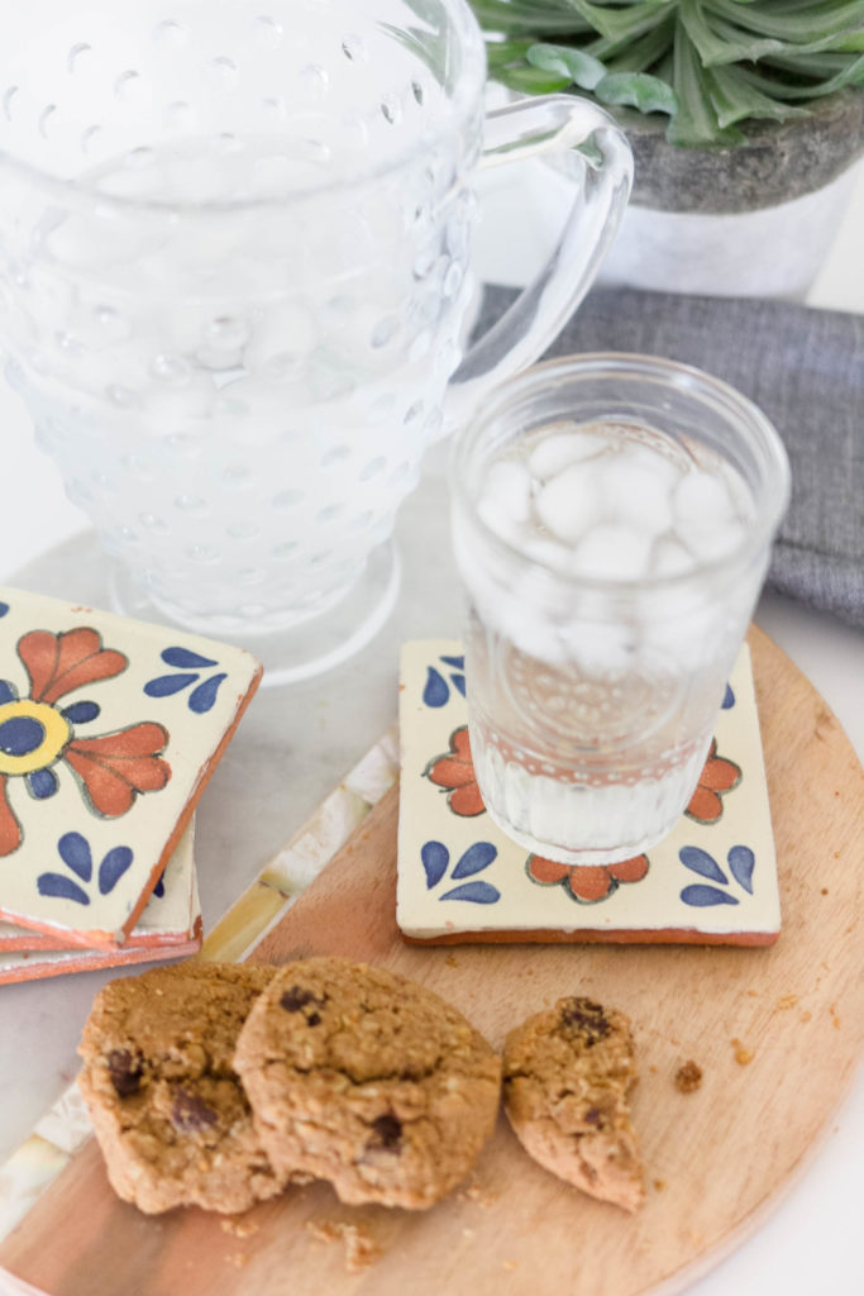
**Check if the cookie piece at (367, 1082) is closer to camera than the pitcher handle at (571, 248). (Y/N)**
Y.

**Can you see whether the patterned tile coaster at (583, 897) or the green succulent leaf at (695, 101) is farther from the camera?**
The green succulent leaf.

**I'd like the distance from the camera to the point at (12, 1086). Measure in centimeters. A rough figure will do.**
52 cm.

